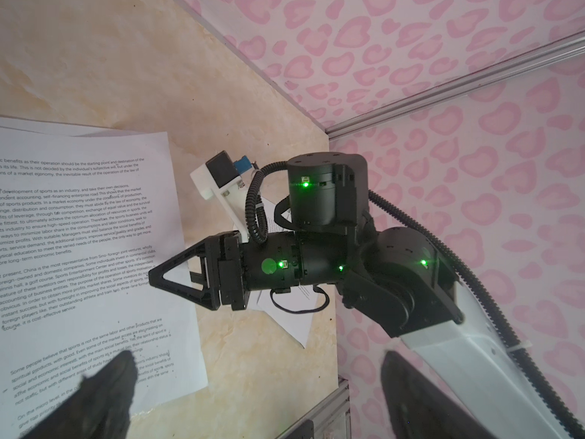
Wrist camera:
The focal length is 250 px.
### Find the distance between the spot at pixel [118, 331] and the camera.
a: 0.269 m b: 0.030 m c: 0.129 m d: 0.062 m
a

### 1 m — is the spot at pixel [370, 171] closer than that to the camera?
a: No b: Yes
b

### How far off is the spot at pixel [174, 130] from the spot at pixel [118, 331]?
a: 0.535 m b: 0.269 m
b

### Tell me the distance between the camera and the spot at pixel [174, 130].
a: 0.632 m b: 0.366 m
b

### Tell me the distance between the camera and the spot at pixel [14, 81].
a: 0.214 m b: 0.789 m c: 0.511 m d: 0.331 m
a

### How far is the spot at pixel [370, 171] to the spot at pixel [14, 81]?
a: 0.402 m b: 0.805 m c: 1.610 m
b

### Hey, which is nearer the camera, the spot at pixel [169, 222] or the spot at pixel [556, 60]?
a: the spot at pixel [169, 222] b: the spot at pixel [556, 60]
a

